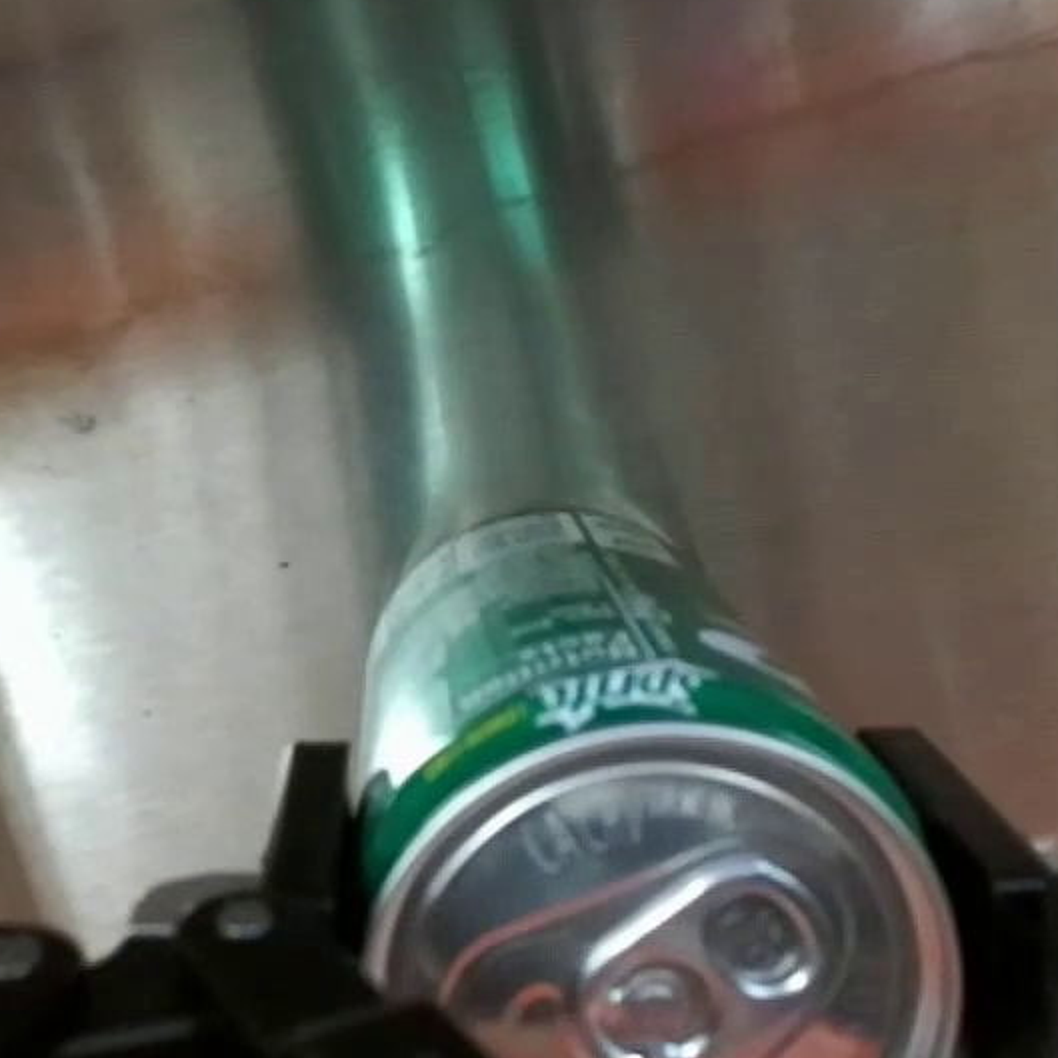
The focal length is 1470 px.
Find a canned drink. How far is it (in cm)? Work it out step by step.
Position in the image: (663, 911)
Endpoints: (362, 837), (911, 815)
Size in the image = sqrt((911 - 362)^2 + (837 - 815)^2) = 549 px
Physical size ≈ 4.9 cm
Distance from the camera = focal length * physical size / size in the image = 1470 * 4.9 / 549 = 13.1 cm
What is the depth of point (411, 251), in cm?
22.6
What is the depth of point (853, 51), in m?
0.214
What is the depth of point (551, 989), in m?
0.133
